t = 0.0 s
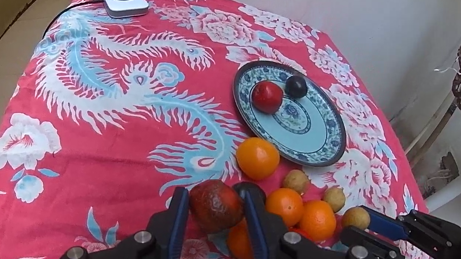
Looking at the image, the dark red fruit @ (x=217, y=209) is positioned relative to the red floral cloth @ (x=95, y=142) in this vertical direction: down.
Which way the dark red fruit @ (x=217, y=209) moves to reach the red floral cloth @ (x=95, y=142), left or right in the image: left.
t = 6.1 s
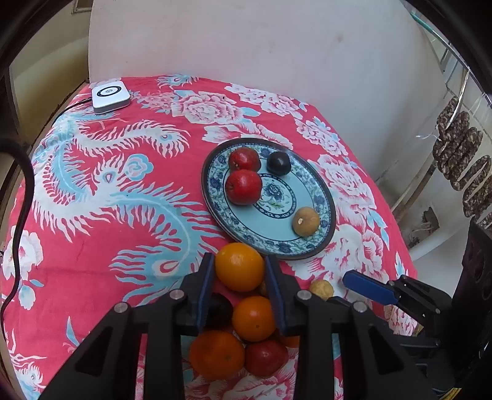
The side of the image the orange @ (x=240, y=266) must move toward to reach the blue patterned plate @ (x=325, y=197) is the right.
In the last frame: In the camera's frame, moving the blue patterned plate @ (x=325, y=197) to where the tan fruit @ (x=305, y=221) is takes 4.4 centimeters to the left, 2.5 centimeters down and 4.6 centimeters back.
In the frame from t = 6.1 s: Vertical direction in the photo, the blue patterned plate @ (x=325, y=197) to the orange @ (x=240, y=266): down.
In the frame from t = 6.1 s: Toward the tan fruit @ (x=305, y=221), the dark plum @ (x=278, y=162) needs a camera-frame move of 1.6 centimeters to the right, 6.0 centimeters down and 3.5 centimeters back.
